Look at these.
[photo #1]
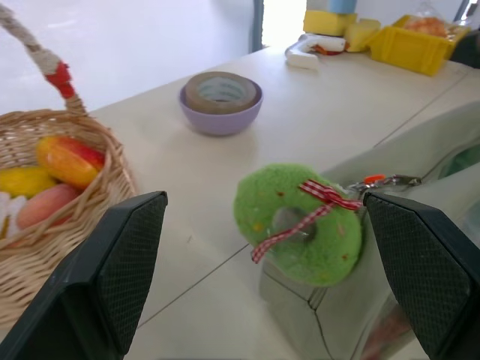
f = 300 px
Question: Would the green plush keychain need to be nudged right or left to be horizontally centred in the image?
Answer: Left.

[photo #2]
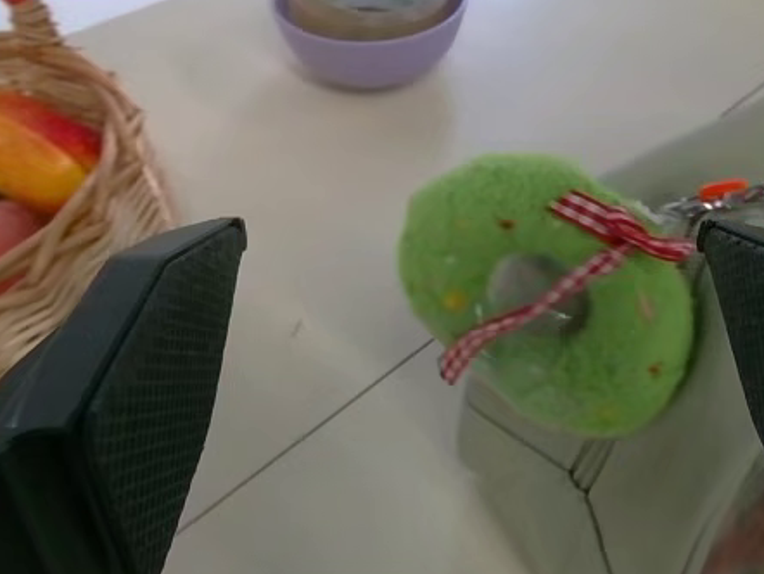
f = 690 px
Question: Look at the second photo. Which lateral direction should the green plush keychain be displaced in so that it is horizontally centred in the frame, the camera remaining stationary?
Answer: Left.

